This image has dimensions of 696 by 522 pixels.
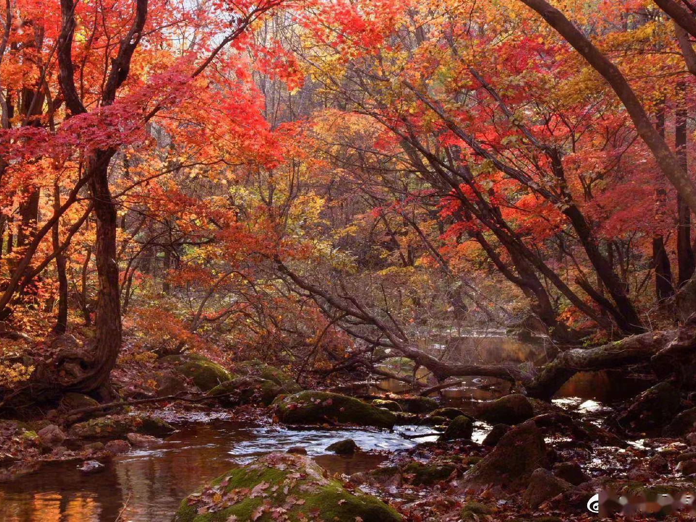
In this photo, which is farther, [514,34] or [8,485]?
[514,34]

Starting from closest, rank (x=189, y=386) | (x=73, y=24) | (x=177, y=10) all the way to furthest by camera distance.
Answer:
1. (x=73, y=24)
2. (x=177, y=10)
3. (x=189, y=386)

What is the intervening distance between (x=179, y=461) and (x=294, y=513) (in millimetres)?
4099

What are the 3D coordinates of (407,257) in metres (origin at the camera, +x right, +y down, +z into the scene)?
(2.51, -0.15, 25.10)

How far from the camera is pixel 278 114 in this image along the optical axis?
25074mm

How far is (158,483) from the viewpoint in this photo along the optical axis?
7.26 m

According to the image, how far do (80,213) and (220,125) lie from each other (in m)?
4.26

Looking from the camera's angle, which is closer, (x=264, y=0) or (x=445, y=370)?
(x=264, y=0)

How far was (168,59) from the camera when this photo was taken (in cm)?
1184

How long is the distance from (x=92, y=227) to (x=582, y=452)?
11.8 metres

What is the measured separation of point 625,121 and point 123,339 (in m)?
13.6

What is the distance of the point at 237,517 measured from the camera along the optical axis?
481 cm

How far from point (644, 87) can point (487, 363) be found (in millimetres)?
7957

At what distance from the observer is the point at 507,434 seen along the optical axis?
23.1 feet

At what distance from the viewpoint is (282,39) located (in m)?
20.7

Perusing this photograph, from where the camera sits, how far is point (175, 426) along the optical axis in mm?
10802

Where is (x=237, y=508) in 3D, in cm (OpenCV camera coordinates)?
(-91, 204, 492)

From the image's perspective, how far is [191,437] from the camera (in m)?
9.97

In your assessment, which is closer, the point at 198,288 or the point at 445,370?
the point at 445,370

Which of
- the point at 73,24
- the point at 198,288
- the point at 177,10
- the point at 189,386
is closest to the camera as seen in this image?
the point at 73,24

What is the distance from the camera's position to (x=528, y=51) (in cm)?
1289

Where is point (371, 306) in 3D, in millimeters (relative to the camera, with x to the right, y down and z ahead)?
(775, 1463, 19322)

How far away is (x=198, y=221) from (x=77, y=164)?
250 cm
